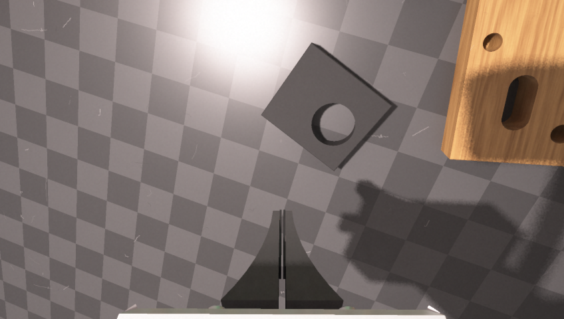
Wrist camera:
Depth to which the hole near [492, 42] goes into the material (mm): 16 mm
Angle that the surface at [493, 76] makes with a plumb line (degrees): 90 degrees
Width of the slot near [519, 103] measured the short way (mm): 14 mm
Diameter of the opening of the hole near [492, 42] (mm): 9 mm
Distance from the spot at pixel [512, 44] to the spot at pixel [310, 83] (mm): 105 mm
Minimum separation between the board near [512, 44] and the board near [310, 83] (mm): 34 mm
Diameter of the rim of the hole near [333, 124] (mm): 28 mm
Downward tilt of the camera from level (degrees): 68 degrees
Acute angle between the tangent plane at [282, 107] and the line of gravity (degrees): 90 degrees
